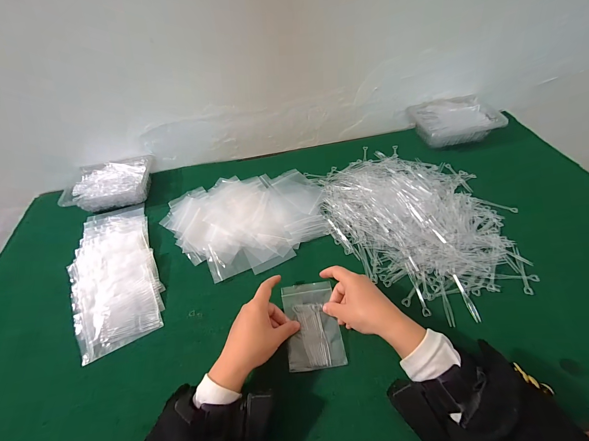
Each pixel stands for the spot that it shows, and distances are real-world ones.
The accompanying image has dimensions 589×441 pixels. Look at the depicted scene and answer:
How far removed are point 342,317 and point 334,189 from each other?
273 mm

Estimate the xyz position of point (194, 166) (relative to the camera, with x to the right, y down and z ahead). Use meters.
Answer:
(-0.246, -0.132, 0.653)

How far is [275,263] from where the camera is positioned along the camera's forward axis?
0.47m

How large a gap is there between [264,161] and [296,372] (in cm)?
48.1

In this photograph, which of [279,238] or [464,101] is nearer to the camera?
[279,238]

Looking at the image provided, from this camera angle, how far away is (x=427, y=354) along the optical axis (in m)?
0.30

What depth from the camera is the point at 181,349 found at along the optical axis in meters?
0.40

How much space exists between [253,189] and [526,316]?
502 millimetres

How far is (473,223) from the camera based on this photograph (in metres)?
0.47

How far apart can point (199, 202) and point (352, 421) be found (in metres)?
0.45

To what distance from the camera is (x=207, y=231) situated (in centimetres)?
51.1

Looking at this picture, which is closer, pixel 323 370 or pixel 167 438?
pixel 167 438

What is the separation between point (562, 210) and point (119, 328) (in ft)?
2.60

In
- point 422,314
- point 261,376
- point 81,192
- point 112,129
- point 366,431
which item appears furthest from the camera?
point 112,129

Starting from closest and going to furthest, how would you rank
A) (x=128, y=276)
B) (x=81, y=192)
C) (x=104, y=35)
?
(x=128, y=276)
(x=81, y=192)
(x=104, y=35)

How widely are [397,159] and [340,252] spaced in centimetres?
28.0

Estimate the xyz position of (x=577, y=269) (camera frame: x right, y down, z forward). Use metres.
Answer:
(0.484, 0.084, 0.454)

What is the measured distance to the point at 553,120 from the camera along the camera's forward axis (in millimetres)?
811

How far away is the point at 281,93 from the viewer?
1.916 ft

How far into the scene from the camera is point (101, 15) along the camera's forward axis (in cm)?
59.8

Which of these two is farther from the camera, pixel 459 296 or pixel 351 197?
pixel 351 197

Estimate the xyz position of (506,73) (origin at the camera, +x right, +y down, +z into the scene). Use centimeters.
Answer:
(49.5, -34.5, 62.2)

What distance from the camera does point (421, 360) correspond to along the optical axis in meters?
0.30
